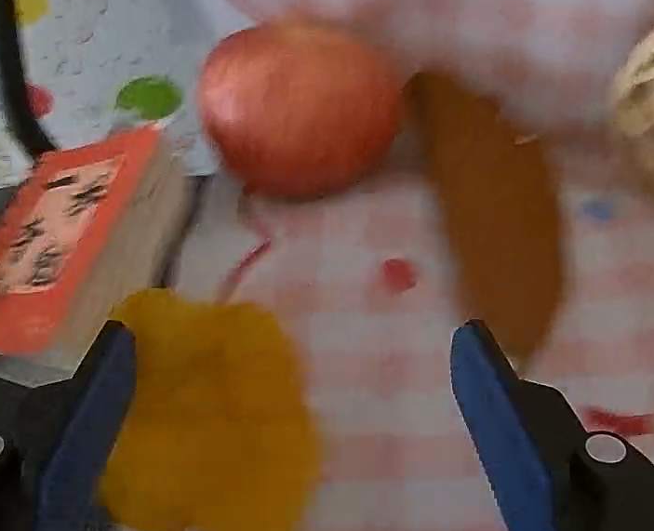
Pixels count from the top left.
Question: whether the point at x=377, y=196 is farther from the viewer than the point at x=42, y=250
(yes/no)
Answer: yes

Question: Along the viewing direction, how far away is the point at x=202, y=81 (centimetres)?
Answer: The picture puts the point at x=202, y=81 at a depth of 21.1 cm.

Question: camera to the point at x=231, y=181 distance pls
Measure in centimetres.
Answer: Seen from the camera, the point at x=231, y=181 lies at a depth of 23.8 cm.

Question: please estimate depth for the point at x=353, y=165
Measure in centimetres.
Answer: From the viewpoint of this photo, the point at x=353, y=165 is 22.0 cm away.

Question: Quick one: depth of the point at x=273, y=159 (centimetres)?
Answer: The point at x=273, y=159 has a depth from the camera of 20.9 cm.

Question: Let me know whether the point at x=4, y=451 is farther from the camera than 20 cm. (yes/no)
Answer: no

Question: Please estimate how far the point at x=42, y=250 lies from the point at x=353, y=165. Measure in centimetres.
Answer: The point at x=42, y=250 and the point at x=353, y=165 sit about 12.2 cm from each other.

